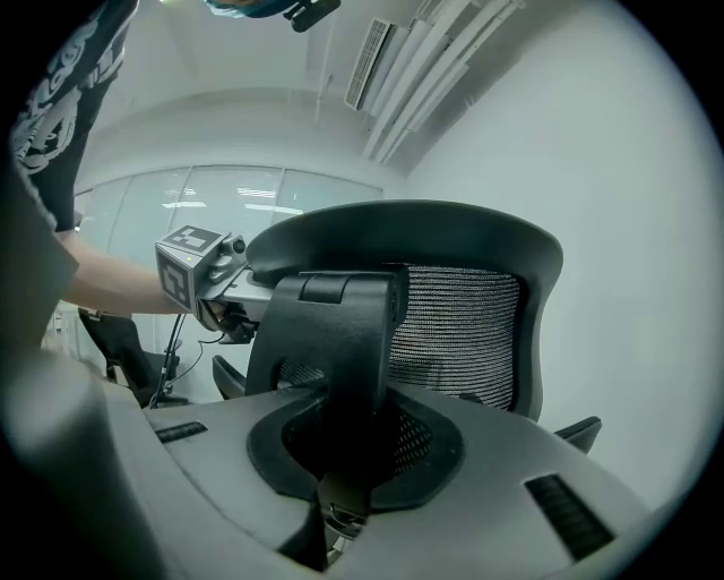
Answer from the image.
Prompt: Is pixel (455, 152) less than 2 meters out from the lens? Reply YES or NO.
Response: YES

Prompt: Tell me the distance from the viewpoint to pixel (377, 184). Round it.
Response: 1.7 meters, roughly.

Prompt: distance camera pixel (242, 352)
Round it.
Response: Estimated at 1.2 meters.

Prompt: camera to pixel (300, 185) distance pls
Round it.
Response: Maybe 1.5 meters.

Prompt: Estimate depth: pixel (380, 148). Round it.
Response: About 1.5 meters.

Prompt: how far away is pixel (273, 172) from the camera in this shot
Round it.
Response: Maybe 1.4 meters.

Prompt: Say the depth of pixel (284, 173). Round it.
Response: The camera is 1.4 meters from pixel (284, 173).

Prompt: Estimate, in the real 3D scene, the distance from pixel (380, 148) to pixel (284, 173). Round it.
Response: roughly 1.0 meters

